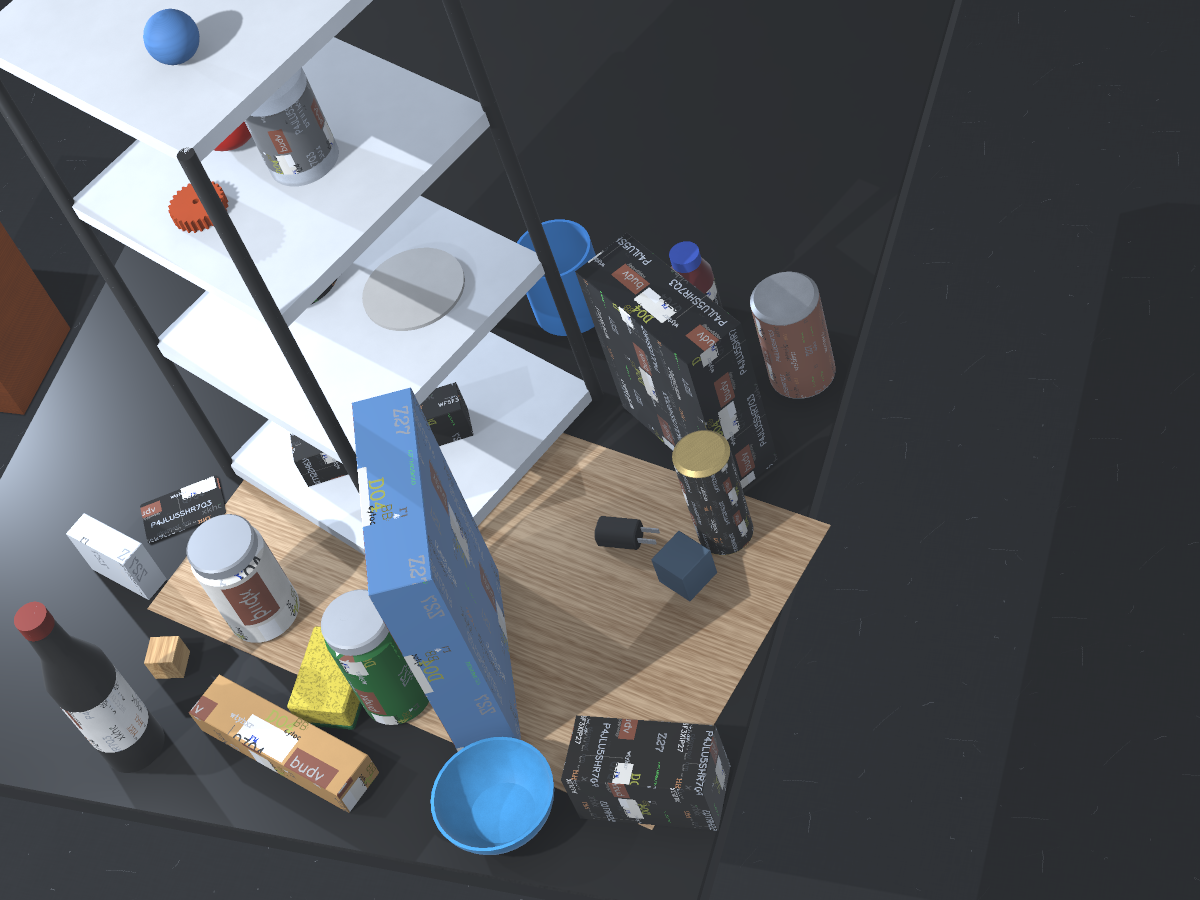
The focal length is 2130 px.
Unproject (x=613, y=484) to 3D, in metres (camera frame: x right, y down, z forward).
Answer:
(0.013, 0.034, 2.080)

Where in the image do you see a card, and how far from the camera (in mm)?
[182, 509], 2185 mm

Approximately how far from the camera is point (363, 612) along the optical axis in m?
1.88

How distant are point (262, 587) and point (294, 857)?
1038mm

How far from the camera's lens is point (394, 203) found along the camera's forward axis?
1.79 m

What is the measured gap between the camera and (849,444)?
314.5 centimetres

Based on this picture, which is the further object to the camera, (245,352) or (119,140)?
(119,140)

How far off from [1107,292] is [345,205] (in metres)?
1.71

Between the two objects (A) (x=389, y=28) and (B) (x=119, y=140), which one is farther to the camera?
(B) (x=119, y=140)

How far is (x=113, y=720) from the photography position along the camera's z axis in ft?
6.37

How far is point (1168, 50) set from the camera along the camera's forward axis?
136.78 inches

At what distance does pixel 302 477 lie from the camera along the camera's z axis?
2155mm

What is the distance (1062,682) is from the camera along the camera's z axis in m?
2.83

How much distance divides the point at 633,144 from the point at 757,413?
0.49 meters

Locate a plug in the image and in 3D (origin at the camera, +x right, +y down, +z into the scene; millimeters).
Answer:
[622, 533], at (21, 79, 2012)

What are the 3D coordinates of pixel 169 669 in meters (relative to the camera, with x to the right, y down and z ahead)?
(-0.414, 0.211, 2.047)

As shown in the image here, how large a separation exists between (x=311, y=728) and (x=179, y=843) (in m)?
1.14

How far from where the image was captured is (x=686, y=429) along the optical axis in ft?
6.57

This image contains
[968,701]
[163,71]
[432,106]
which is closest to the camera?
[163,71]
